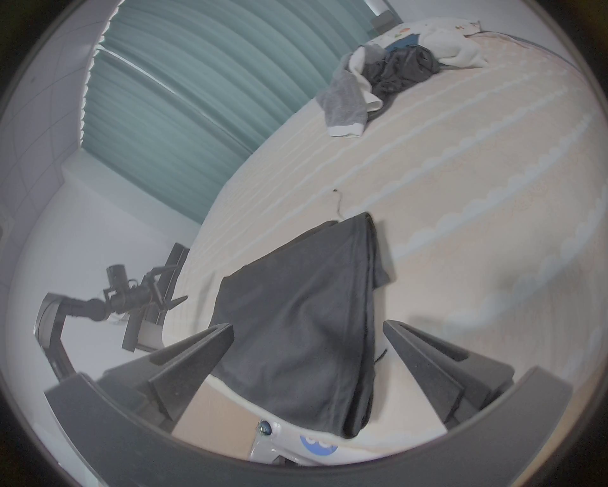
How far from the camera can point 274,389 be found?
0.137 m

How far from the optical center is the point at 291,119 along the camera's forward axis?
0.895 m

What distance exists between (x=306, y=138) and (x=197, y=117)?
5.121 ft

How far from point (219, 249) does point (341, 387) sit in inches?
20.66

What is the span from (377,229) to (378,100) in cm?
27.9

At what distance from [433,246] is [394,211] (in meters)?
0.056

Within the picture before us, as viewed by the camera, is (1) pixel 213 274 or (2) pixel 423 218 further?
(1) pixel 213 274

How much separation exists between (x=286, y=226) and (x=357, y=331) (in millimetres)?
208

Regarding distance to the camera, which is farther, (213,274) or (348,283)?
(213,274)

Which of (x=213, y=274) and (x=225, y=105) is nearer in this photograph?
(x=213, y=274)

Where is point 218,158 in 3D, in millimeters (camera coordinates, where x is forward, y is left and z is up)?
(1590, 956, 950)

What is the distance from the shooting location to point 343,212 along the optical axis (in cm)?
20.8

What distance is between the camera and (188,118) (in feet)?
3.845

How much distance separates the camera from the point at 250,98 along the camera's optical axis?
1.118 meters

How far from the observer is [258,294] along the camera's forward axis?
8.98 inches

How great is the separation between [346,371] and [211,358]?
99 mm

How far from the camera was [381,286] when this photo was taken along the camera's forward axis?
0.424ft

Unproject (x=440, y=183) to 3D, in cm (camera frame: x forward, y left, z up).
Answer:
(13.0, -13.8, 6.1)

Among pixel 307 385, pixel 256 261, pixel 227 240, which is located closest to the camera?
pixel 307 385

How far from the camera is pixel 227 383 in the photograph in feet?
0.630

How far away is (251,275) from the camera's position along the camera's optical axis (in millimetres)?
263

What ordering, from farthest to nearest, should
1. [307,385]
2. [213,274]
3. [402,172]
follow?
1. [213,274]
2. [402,172]
3. [307,385]

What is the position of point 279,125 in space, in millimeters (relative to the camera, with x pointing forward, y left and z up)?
(1347, 226, 1120)
